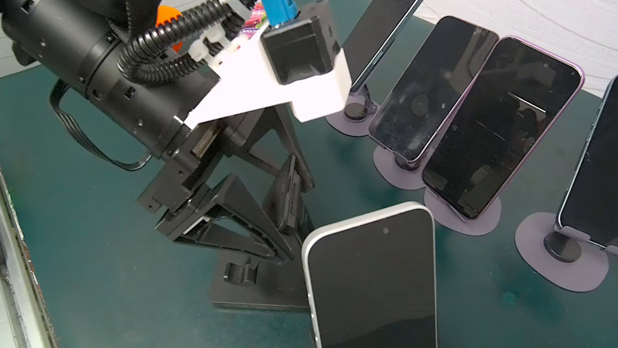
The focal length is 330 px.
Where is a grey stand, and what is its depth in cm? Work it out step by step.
Pixel: (350, 121)
Edge pixels: (340, 132), (372, 100)
Apparent size = √((372 − 340)² + (132 − 100)²) = 45 px
Real size ≈ 6.3 cm
Depth = focal length × real size / apparent size = 330 × 6.3 / 45 = 46.2 cm
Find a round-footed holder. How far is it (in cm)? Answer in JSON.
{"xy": [578, 268], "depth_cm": 32.6}
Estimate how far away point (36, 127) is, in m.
0.478
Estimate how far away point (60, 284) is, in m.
0.329
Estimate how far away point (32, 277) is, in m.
0.337
